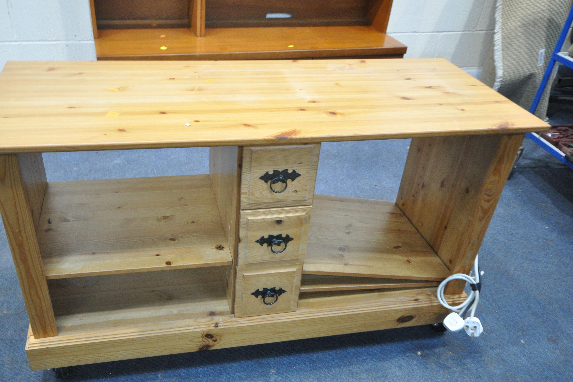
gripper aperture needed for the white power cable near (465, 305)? ~0.09 metres.
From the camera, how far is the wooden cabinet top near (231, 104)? ~1.37 metres.
